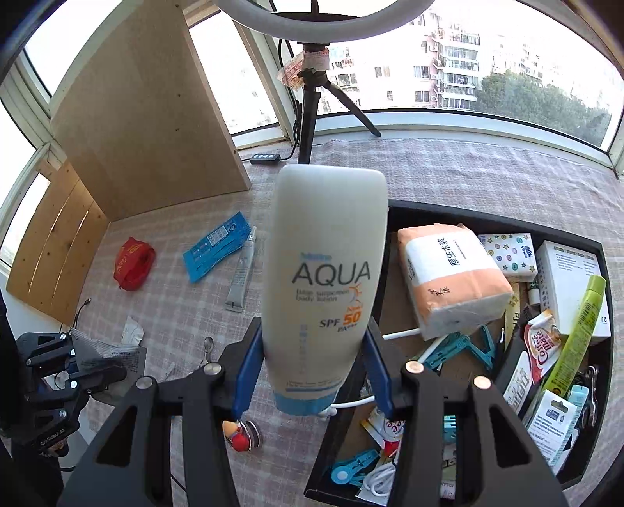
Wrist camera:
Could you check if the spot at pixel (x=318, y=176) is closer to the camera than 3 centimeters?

no

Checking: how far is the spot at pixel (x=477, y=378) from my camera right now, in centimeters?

roughly 6.4 centimeters

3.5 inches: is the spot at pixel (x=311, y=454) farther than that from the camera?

yes

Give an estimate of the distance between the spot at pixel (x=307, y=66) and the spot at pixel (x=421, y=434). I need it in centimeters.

roughly 33.4 centimeters

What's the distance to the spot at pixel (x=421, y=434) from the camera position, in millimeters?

roughly 46 millimeters

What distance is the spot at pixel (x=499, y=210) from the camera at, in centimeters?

roughly 26.0 centimeters

